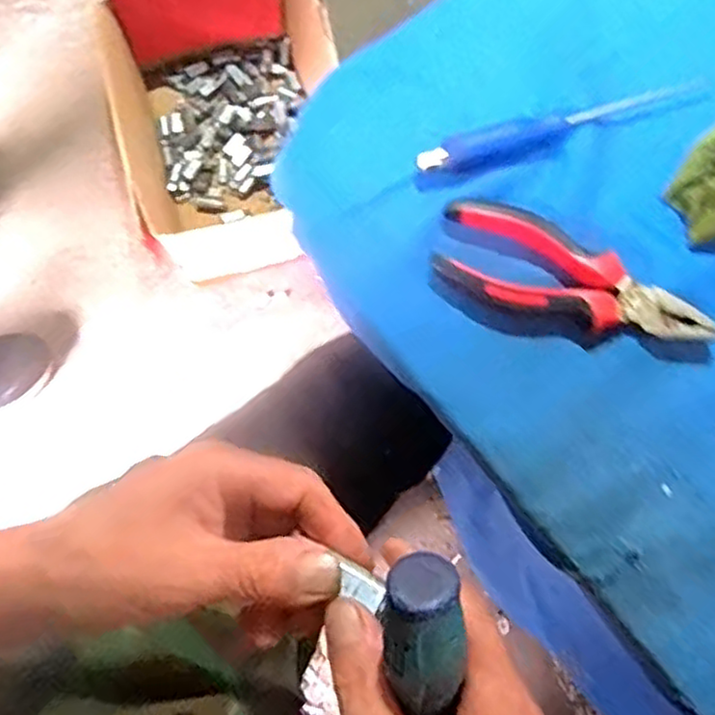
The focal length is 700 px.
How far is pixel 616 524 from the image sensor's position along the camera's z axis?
1.186 feet

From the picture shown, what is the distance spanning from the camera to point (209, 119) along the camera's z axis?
1098mm

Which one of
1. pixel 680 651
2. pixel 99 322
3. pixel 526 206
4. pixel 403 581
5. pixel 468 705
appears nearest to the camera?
pixel 403 581

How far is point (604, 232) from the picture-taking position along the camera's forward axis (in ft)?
1.335

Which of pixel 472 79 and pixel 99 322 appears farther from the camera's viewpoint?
pixel 99 322

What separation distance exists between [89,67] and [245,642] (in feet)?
3.244

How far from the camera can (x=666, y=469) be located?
37.2 centimetres

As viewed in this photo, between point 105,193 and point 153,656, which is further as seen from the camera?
point 105,193

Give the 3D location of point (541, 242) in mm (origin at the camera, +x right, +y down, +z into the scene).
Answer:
(104, -65, 390)

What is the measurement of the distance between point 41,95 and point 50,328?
0.395 m

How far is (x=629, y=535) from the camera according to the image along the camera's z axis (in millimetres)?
358

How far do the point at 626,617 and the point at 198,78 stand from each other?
1022 millimetres

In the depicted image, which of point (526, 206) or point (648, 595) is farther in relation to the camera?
point (526, 206)

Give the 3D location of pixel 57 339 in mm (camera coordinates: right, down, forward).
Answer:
(-425, -26, 1022)

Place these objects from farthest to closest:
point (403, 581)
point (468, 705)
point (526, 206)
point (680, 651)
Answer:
point (526, 206)
point (680, 651)
point (468, 705)
point (403, 581)

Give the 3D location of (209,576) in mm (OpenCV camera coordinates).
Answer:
(-57, 85, 277)

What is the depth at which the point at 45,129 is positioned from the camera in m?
1.128

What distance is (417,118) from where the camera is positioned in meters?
0.419

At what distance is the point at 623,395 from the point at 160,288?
0.825 metres

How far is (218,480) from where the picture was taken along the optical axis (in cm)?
30.0

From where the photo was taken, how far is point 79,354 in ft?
3.451

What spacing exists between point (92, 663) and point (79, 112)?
96.3cm

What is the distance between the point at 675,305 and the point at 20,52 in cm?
114.6
